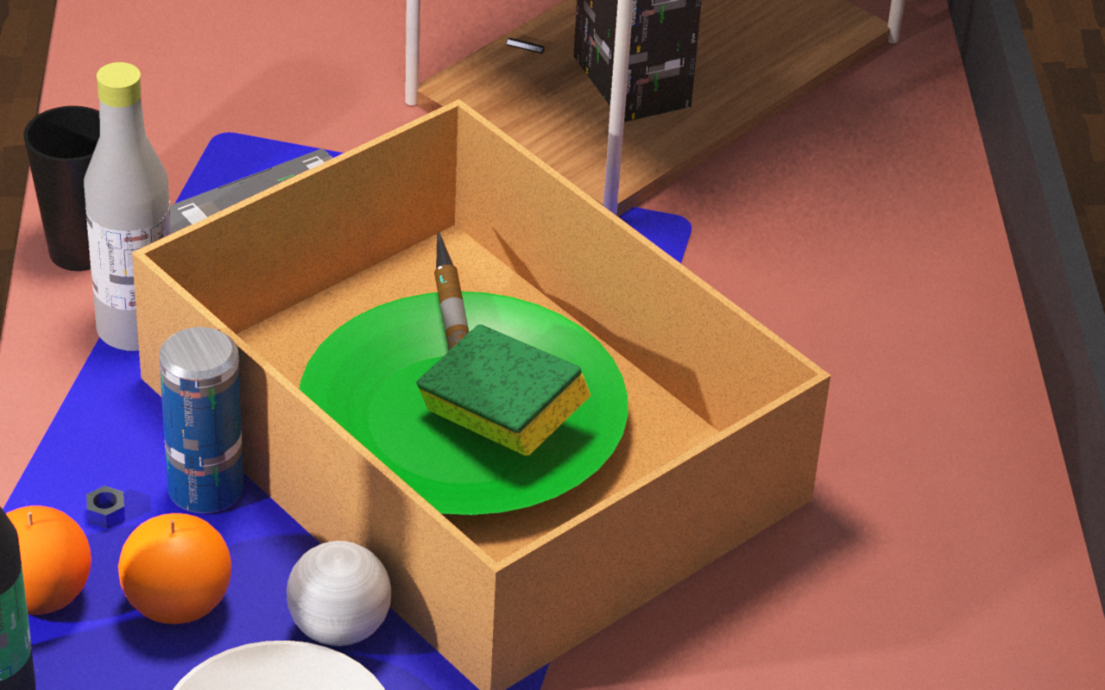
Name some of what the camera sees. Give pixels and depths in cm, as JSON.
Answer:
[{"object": "bottle", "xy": [122, 203], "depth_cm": 197.8}, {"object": "marker", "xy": [450, 296], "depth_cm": 206.9}]

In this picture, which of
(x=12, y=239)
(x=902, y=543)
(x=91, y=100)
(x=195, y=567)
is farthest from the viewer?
(x=12, y=239)

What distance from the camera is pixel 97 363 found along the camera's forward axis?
2.06 meters

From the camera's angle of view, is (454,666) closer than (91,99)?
Yes

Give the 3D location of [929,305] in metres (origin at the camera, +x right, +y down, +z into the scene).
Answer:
(0.292, -0.030, 2.153)

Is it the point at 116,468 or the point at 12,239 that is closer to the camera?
the point at 116,468

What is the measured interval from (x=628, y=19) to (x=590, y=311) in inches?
8.69

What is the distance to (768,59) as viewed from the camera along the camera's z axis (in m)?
2.36

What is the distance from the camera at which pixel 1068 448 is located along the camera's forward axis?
2016 mm

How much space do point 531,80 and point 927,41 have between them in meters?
0.36

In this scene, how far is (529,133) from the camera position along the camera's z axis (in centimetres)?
226.9

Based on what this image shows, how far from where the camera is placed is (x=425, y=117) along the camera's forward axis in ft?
6.90

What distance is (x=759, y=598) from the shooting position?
1.91 metres

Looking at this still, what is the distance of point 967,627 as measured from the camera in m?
1.90

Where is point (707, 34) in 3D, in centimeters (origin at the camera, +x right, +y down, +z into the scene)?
(13.3, -26.7, 238.6)

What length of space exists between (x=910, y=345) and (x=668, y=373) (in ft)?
0.66

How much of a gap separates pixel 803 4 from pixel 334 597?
2.786 ft

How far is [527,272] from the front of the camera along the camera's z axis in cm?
213.9
